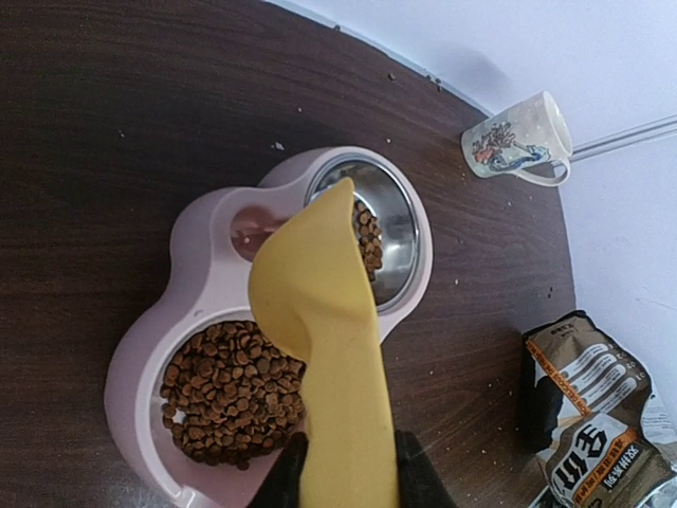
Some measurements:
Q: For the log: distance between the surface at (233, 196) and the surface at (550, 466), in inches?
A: Close to 18.8 inches.
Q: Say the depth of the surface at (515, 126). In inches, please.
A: Around 15.5 inches.
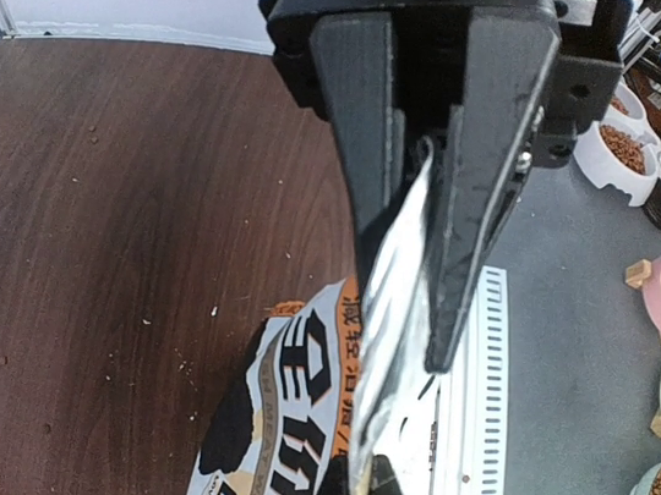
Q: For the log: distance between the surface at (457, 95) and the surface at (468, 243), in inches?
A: Close to 2.1 inches.
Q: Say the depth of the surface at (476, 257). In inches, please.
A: Around 3.2 inches.
